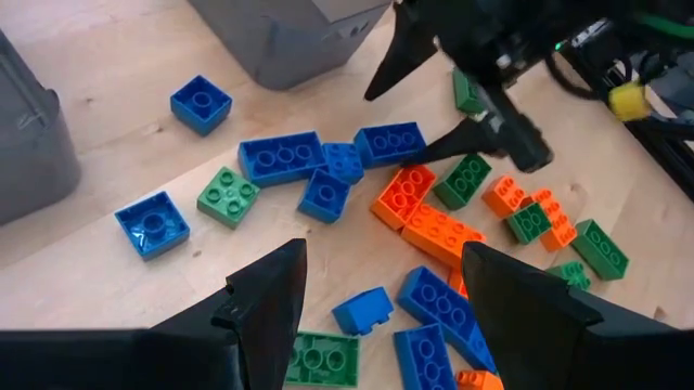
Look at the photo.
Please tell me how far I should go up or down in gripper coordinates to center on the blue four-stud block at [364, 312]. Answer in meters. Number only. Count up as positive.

-0.104

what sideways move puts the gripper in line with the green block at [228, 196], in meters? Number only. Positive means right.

-0.098

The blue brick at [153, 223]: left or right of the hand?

left

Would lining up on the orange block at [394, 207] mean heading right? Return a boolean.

true

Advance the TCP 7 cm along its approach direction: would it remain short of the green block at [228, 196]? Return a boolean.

true

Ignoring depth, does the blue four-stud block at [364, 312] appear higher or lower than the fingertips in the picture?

lower

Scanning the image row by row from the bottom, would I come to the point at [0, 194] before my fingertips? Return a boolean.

false

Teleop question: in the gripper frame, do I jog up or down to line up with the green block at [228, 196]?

down

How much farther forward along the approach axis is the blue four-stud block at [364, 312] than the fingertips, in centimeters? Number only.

10.8

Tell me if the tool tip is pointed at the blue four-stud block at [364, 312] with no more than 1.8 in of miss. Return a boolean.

false

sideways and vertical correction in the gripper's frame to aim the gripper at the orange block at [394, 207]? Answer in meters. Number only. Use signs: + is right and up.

[0.027, -0.054]

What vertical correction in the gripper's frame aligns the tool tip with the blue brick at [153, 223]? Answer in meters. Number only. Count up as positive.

-0.038

